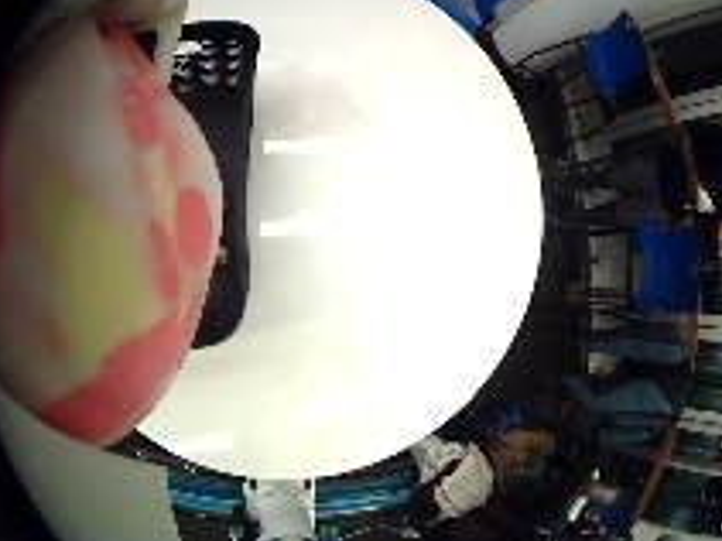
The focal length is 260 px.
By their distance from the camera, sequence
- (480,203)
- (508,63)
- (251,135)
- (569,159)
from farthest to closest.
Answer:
1. (569,159)
2. (508,63)
3. (480,203)
4. (251,135)

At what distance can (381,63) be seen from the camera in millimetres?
407

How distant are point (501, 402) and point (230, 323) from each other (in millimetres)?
1786

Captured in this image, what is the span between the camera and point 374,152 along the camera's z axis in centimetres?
41.0

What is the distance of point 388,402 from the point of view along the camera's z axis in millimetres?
417

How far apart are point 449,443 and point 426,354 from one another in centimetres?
97.8

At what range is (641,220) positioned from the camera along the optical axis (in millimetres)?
807

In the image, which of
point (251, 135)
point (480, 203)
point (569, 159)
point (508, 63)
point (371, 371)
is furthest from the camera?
point (569, 159)

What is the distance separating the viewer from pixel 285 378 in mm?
373

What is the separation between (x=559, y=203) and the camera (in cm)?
162.9

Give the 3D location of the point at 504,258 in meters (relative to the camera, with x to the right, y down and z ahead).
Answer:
(0.309, -0.024, 0.493)

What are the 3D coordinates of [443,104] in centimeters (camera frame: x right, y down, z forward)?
(15.3, -34.6, 44.6)

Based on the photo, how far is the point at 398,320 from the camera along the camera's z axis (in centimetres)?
42.3

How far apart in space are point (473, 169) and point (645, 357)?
1367 millimetres

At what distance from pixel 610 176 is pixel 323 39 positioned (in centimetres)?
163.1

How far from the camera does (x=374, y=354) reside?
1.350 ft

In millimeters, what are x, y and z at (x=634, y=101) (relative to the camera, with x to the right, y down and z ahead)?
(2370, -1591, 1096)

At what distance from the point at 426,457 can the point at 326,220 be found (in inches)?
48.73

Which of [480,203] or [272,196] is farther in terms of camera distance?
[480,203]

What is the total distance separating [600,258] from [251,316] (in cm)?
276.3

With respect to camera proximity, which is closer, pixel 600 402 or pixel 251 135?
pixel 251 135

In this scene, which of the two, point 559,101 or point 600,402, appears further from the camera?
point 559,101

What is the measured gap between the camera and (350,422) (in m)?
0.397
